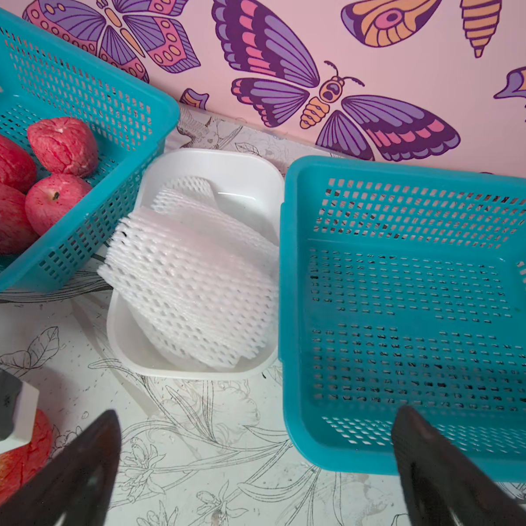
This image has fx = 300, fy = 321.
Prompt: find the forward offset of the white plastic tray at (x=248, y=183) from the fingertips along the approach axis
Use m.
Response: 0.323 m

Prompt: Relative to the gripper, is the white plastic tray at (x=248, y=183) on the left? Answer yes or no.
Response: yes

